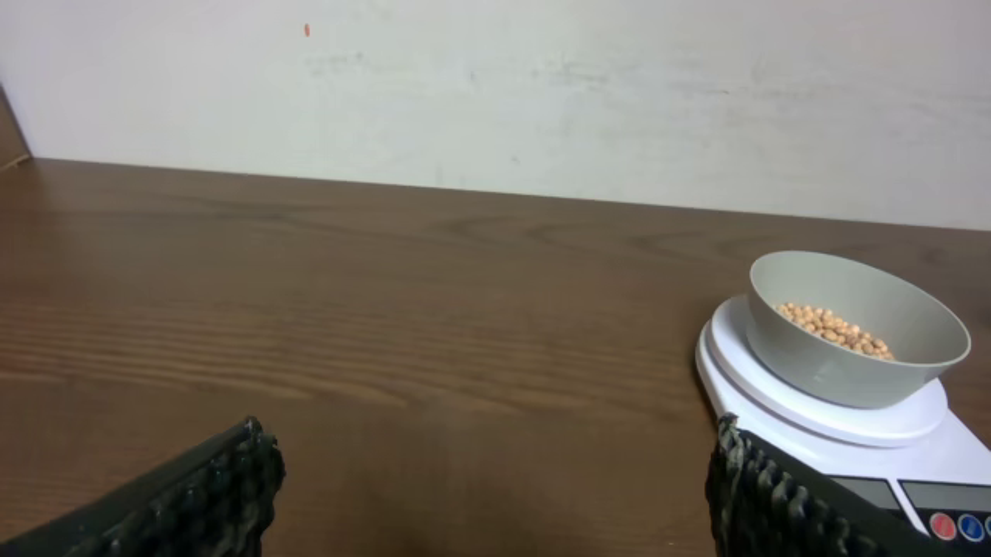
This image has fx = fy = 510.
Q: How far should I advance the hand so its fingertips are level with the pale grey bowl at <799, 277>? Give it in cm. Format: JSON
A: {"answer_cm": 25.1}
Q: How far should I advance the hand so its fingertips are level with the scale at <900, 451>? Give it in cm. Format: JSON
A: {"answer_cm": 14.3}
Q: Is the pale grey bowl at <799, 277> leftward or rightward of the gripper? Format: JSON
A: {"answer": "right"}
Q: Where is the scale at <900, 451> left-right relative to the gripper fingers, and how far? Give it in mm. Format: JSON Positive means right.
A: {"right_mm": 231}
